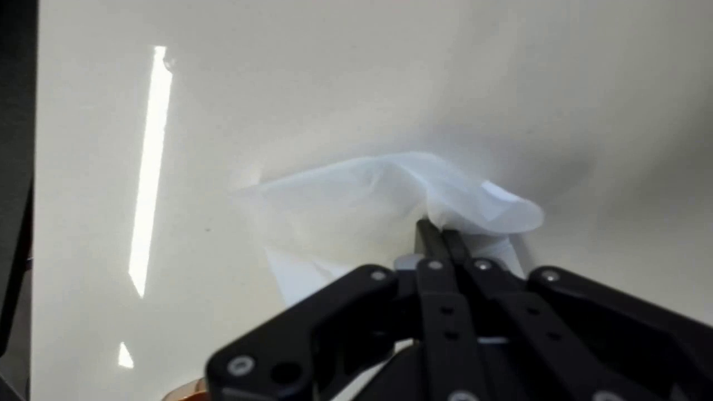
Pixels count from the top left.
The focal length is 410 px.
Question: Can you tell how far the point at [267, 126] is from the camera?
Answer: Roughly 0.165 metres

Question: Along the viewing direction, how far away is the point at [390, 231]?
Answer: Roughly 0.174 metres

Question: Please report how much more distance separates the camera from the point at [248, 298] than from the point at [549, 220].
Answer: Roughly 0.026 metres

